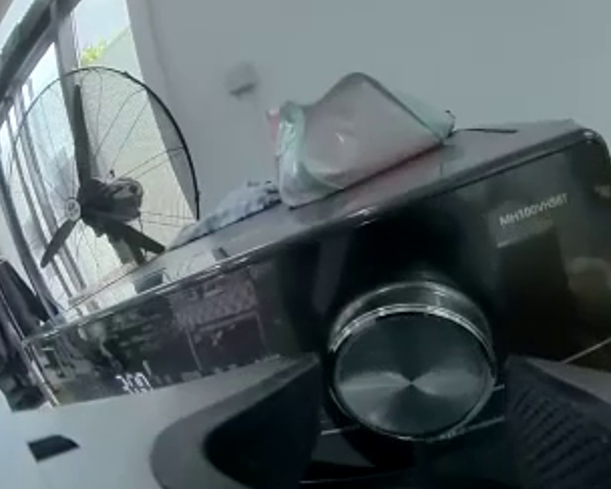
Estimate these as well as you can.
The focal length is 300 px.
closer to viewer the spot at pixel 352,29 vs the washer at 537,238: the washer at 537,238
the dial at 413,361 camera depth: 8.6 centimetres
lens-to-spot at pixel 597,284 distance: 7.4 centimetres
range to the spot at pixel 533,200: 7.7 centimetres
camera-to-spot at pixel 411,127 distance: 24.0 centimetres
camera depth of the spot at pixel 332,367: 9.6 centimetres
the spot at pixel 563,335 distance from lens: 8.1 centimetres
